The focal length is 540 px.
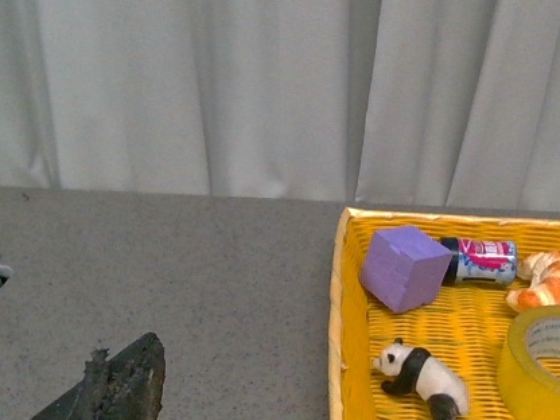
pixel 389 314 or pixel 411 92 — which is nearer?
pixel 389 314

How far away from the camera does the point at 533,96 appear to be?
63.7 centimetres

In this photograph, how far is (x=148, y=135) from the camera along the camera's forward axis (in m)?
0.714

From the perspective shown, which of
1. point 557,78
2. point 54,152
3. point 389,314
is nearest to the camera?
point 389,314

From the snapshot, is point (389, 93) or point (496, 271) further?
point (389, 93)

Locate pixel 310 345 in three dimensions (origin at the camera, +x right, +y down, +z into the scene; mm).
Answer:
(28, 126, 490)

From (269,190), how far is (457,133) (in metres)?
0.259

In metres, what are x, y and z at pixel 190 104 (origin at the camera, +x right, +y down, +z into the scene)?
(-0.108, -0.129, 0.688)

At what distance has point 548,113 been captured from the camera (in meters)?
0.666

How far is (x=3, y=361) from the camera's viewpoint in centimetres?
48.2

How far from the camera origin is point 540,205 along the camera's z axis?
725mm

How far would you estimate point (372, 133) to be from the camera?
67.4 centimetres

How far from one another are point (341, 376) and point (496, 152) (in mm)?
435

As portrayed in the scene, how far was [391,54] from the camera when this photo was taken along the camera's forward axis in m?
0.622

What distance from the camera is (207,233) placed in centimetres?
66.5

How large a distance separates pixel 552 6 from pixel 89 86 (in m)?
0.550

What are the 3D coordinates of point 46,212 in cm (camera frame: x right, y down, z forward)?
(-29.4, 0.4, 71.2)

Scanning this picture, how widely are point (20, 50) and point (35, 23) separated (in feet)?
0.142

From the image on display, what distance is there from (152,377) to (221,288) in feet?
1.570

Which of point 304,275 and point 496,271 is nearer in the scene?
point 496,271

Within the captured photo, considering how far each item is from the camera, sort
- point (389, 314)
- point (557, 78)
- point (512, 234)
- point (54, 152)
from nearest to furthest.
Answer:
point (389, 314)
point (512, 234)
point (557, 78)
point (54, 152)

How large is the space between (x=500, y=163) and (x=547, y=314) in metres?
0.295

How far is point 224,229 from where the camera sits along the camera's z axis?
26.45 inches
